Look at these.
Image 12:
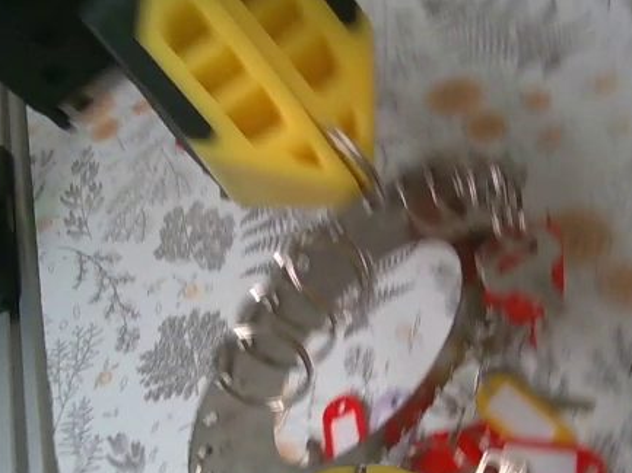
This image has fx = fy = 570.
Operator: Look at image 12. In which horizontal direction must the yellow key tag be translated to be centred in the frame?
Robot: left
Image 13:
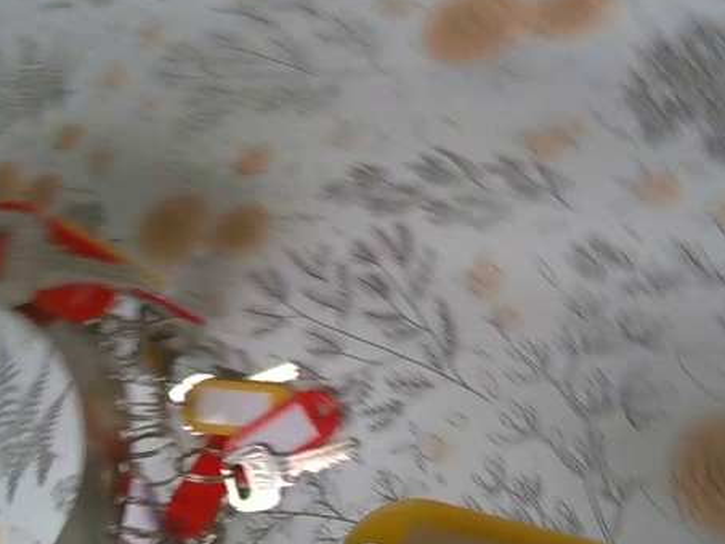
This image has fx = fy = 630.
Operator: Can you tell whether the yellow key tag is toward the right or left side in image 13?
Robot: left
